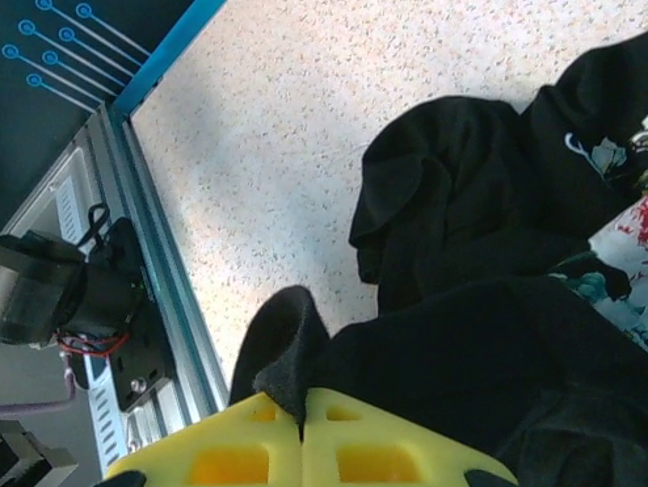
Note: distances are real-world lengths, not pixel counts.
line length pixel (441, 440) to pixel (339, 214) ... 0.315 metres
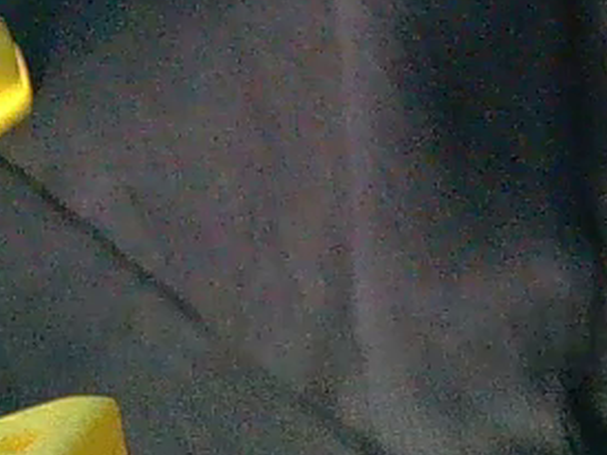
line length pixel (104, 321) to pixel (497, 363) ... 0.115 metres
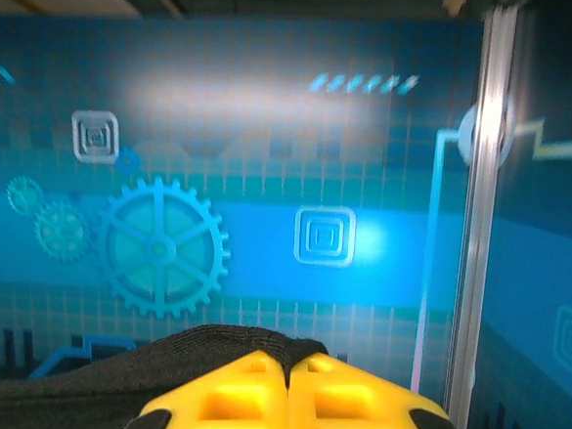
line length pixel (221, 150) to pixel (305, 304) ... 0.343 metres
